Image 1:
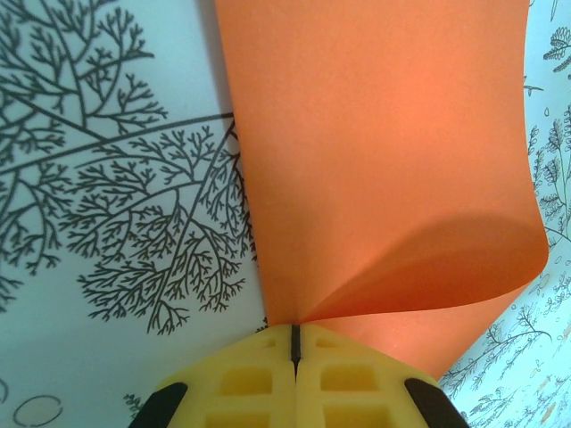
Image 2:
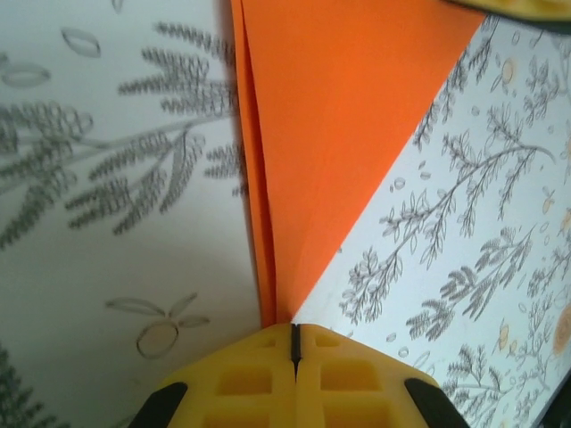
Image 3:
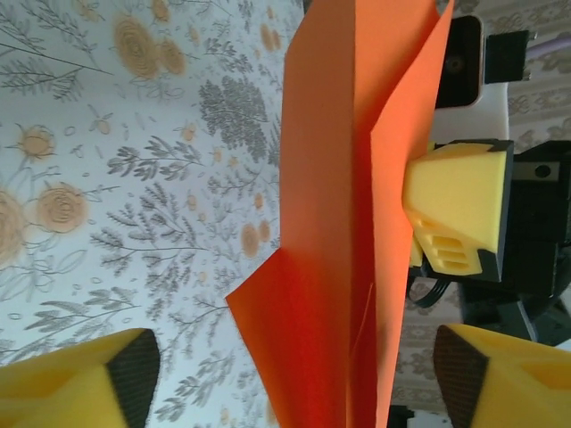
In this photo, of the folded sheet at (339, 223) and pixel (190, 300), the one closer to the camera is the folded sheet at (339, 223).
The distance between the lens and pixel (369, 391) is nine centimetres.
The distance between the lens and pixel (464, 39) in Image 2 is twelve centimetres.
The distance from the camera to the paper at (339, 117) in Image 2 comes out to nine centimetres.
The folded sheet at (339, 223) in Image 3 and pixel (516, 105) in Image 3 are sixty-five centimetres apart.
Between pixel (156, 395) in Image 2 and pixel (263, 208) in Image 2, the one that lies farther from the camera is pixel (263, 208) in Image 2.
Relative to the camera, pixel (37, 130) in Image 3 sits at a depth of nineteen centimetres.
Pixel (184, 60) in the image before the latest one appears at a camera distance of seven centimetres.
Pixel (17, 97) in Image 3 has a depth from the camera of nineteen centimetres.
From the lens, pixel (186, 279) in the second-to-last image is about eight centimetres away.
